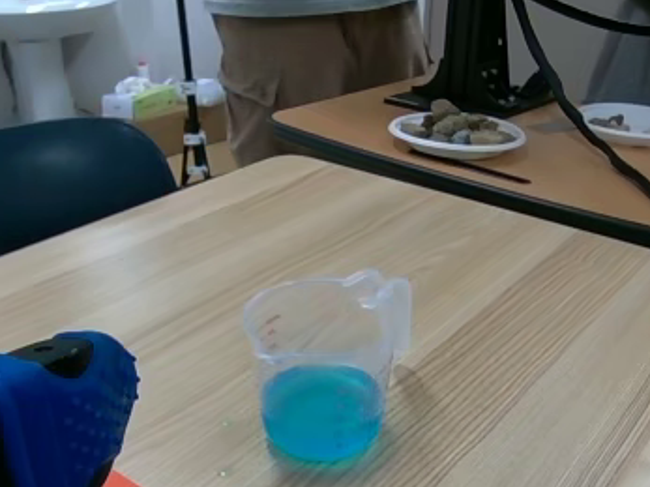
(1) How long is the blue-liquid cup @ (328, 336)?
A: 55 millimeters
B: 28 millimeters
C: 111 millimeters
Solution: C
